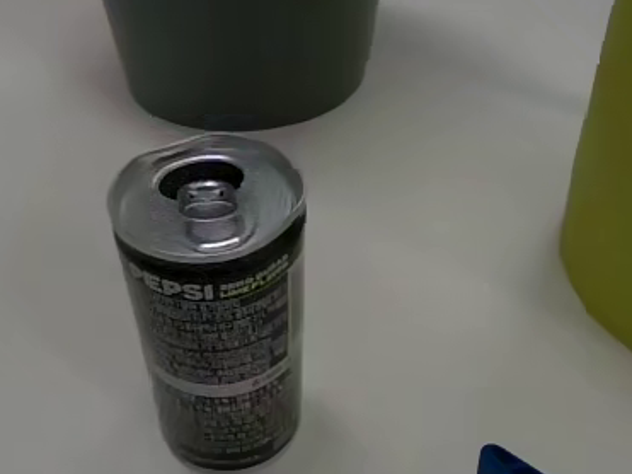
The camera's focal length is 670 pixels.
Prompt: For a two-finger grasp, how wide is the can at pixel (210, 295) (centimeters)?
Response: 4.7

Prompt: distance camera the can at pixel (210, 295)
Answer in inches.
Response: 6.5

